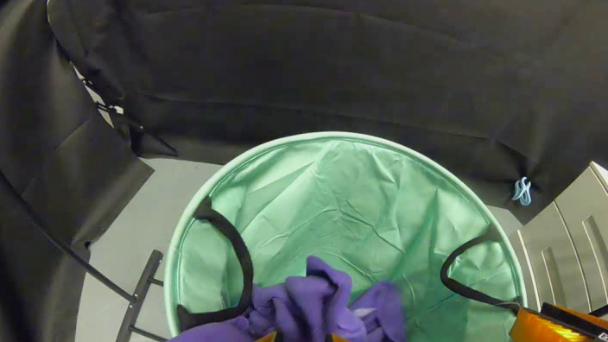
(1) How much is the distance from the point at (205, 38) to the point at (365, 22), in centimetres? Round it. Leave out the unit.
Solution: 35
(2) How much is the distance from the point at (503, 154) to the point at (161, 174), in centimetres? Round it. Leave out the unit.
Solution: 109
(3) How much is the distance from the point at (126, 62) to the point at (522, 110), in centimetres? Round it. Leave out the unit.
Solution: 103
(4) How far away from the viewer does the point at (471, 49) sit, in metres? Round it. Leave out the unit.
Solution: 0.54
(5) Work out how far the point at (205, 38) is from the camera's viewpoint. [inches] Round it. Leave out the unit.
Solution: 21
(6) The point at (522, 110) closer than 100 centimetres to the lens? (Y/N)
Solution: Y
